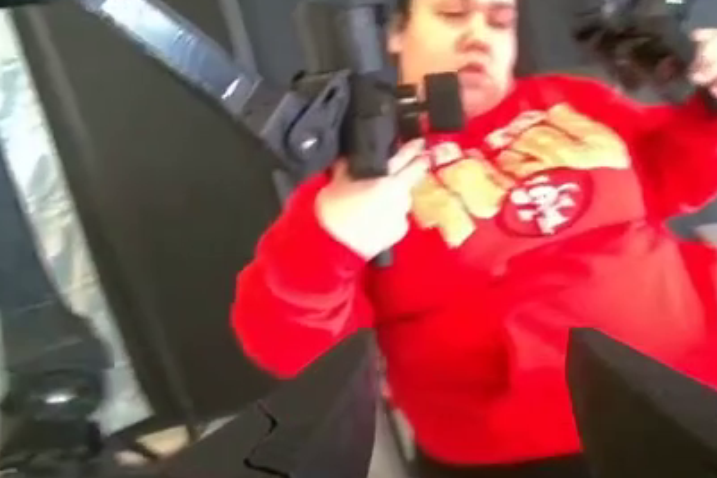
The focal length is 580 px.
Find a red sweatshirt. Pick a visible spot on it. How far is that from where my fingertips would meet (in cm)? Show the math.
Where the fingertips would meet: pixel (483, 347), depth ≈ 10.9 cm
Red sweatshirt: pixel (540, 251), depth ≈ 67.8 cm
Ahead = object depth - fingertip depth = 67.8 - 10.9 = 56.9 cm
Right of the fingertips ≈ 12.3 cm
Down from the fingertips ≈ -1.6 cm
Straight-line distance = sqrt(ahead^2 + right^2 + down^2) = sqrt(56.9^2 + 12.3^2 + (-1.6)^2) = 58.2 cm
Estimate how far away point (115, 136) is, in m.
1.742
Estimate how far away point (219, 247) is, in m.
1.855
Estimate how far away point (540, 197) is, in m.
0.697
